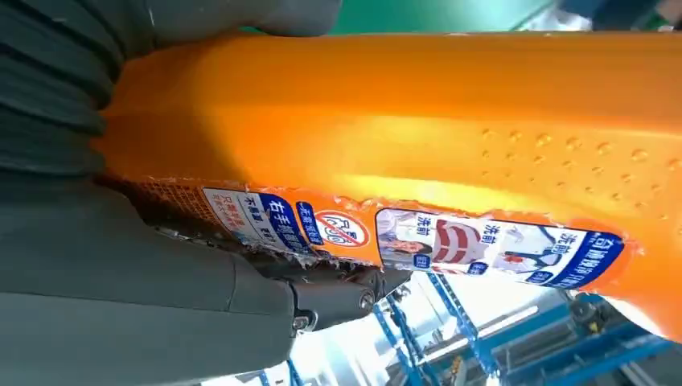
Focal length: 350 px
Q1. Is the surface at <372, 24> nearer to the point the photo was taken from than the surface at <516, 18>?
A1. yes

Q2. What distance separates the surface at <536, 17> from the camera? Tell me briefly.
A2. Maybe 22.9 in.

Q3. Tell me which of the surface at <548, 26> and the surface at <431, 26> is more distant from the lens. Tell me briefly.
A3. I think the surface at <548, 26>.

Q4. Could you work out the distance between the surface at <536, 17> and the surface at <548, 26>? Tell me briefly.
A4. approx 2.8 in

